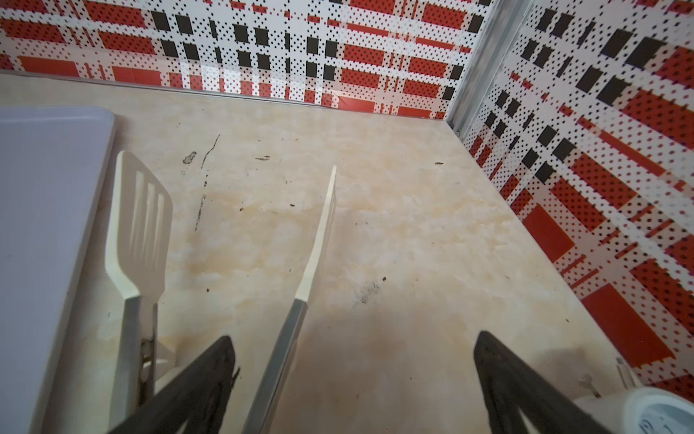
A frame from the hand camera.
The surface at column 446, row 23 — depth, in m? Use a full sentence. The surface at column 446, row 23 has a depth from the camera of 0.386m.
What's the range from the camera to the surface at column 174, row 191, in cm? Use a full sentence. In camera coordinates, the surface at column 174, row 191 has a depth of 22.9cm.
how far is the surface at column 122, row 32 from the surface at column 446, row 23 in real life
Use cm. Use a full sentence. The distance of the surface at column 446, row 23 from the surface at column 122, row 32 is about 49.0cm.
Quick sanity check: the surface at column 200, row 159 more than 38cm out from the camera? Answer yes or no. No.
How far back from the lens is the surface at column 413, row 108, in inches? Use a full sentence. In camera coordinates, the surface at column 413, row 108 has a depth of 18.4in.
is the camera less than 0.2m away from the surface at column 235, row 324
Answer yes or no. Yes.
